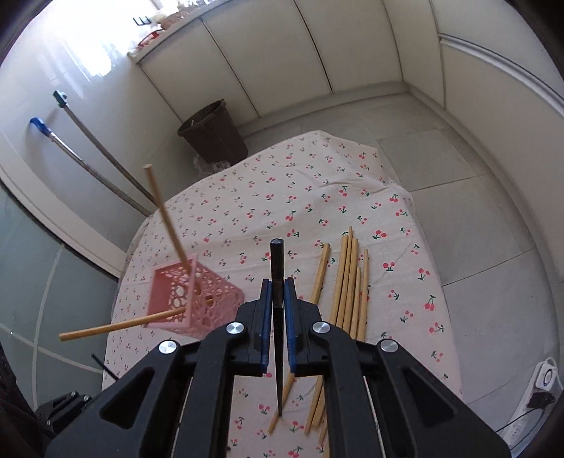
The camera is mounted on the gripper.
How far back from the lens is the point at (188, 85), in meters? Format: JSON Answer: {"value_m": 0.835}
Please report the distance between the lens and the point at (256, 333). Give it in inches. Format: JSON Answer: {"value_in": 3.3}
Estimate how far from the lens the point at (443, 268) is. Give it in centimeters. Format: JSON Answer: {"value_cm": 39.9}
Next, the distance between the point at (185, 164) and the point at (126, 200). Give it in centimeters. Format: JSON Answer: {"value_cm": 54.1}
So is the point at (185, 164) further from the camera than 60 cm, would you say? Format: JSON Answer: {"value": true}
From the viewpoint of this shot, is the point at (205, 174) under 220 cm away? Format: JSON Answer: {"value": true}
